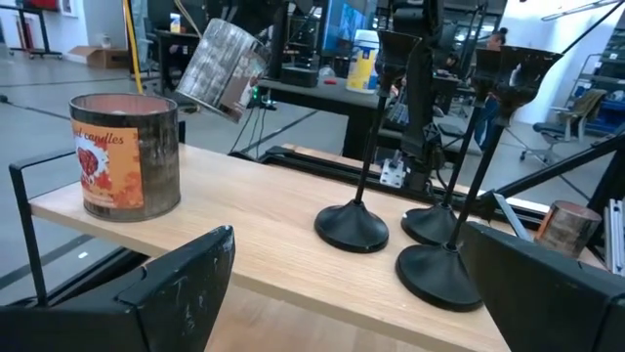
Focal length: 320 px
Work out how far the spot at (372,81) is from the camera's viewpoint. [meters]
1.202 m
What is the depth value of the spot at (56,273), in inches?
56.6 in
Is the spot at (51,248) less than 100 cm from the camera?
nope
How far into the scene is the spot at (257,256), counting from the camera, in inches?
9.3 in
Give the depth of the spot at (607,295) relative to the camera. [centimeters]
5.8 cm
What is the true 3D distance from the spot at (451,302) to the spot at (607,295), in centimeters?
17.1 cm
